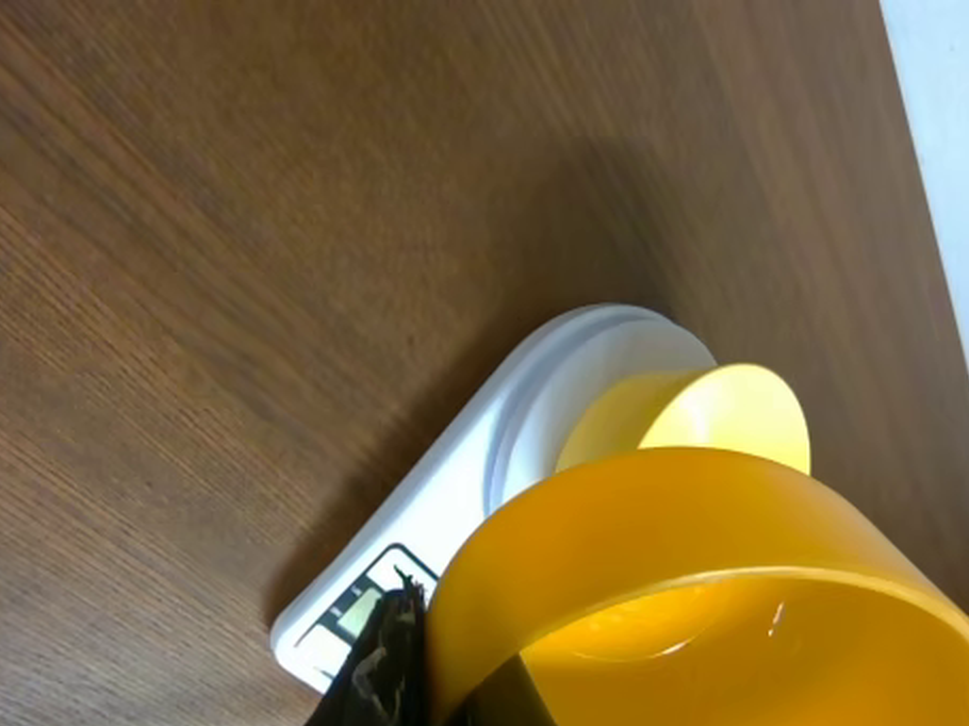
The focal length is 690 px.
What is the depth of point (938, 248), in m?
0.508
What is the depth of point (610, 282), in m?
0.329
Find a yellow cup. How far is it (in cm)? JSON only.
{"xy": [786, 652], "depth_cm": 10.5}
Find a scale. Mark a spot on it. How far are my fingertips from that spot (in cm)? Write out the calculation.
Where the fingertips would meet: pixel (442, 629), depth ≈ 9.5 cm
Scale: pixel (603, 343), depth ≈ 28.5 cm
Ahead = object depth − fingertip depth = 28.5 − 9.5 = 19.0 cm
Right of the fingertips ≈ 6.4 cm
Down from the fingertips ≈ -5.1 cm
Total distance = √(ahead² + right² + down²) = √(19.0² + 6.4² + (-5.1)²) = 20.7 cm
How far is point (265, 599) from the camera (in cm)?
26.0
